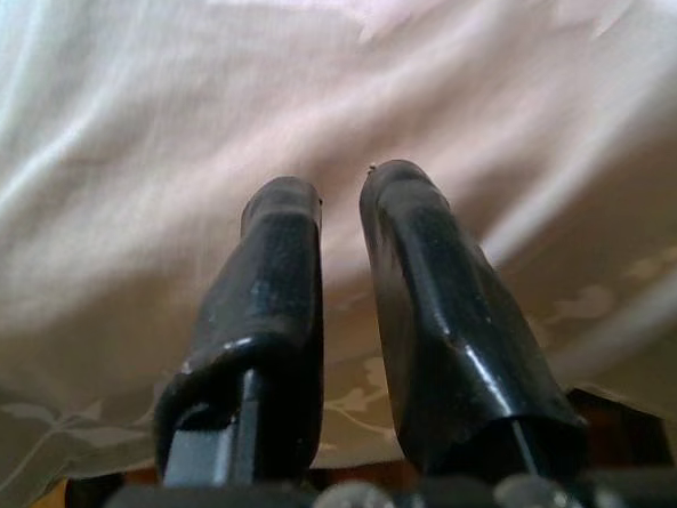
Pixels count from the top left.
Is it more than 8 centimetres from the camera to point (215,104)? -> Yes
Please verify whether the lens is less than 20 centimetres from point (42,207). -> Yes
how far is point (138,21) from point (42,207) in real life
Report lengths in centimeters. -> 6.4 centimetres
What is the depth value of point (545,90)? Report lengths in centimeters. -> 12.1 centimetres
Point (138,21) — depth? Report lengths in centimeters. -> 14.2 centimetres
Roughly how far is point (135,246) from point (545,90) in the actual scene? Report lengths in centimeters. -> 11.9 centimetres
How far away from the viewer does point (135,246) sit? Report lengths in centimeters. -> 12.9 centimetres
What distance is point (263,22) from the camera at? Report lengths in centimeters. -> 13.8 centimetres
